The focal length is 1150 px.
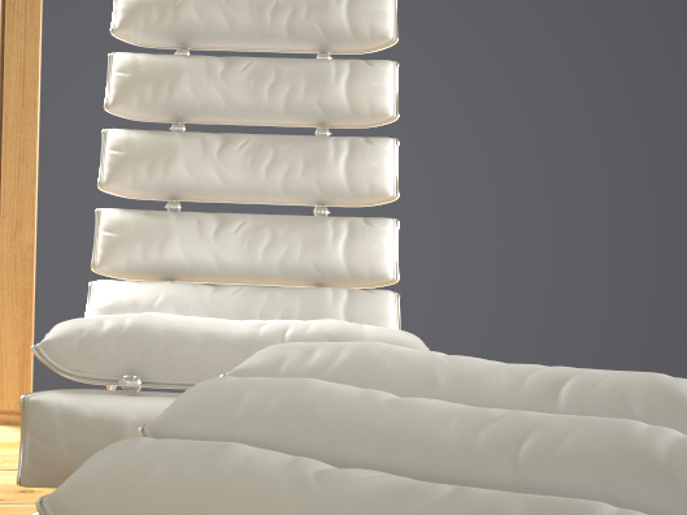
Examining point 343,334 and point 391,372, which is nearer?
point 391,372

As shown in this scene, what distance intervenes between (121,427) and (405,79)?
1463mm

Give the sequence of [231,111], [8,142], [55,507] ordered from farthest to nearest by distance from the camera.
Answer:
[8,142] > [231,111] > [55,507]

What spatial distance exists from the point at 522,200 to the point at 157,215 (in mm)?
1057

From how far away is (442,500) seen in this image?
0.85 m

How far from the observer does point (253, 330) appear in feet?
5.29

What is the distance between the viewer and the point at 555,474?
0.94m

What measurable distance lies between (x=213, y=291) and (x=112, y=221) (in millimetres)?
237

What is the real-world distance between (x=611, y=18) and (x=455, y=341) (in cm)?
86

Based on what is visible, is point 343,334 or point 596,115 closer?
point 343,334

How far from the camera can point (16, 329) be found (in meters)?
2.54

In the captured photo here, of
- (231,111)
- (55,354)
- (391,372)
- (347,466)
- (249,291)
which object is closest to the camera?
(347,466)

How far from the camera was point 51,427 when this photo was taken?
1.49m

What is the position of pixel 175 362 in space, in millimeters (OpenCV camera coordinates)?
(-231, 144, 1581)

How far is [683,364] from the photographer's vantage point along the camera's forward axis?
296 cm

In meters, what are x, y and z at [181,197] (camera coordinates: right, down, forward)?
(-0.31, -0.11, 2.17)

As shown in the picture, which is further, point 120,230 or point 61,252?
point 61,252

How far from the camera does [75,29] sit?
2.53 meters

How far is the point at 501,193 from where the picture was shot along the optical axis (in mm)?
2809

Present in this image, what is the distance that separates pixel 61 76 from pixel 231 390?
1.64 meters

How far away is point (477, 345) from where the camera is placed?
2.83m

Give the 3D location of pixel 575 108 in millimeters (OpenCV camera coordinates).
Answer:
(557, -360, 2834)

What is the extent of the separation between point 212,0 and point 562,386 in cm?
134
